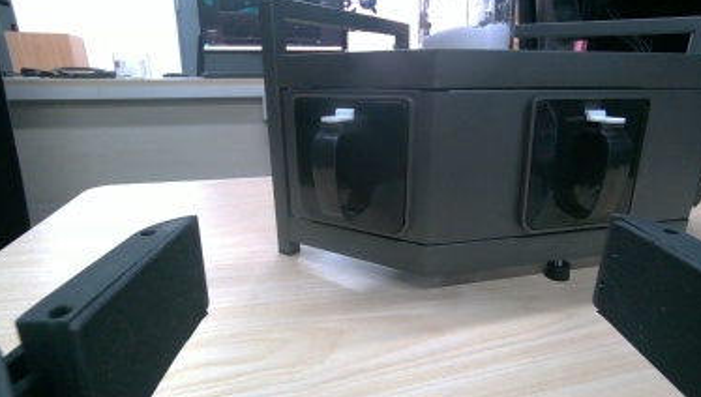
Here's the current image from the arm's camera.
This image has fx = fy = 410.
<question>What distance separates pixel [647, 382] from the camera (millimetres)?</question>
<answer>135mm</answer>
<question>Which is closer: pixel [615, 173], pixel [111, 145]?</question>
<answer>pixel [615, 173]</answer>
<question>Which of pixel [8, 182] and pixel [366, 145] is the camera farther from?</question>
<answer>pixel [8, 182]</answer>
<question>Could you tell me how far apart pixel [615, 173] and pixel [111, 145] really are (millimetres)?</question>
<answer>1603mm</answer>
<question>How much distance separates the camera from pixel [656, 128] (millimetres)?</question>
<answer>196mm</answer>
